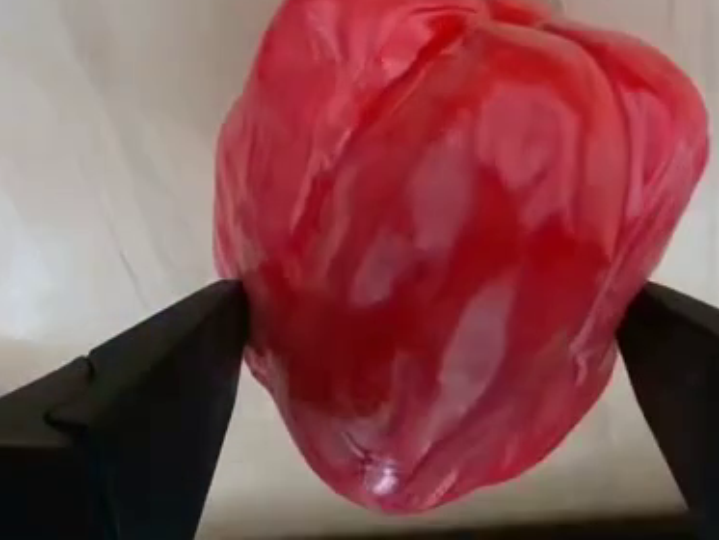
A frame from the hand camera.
From fingertips to the red bell pepper at column 463, row 176, what's the distance, in mm? A rough figure will do. Digits only.
Answer:
38
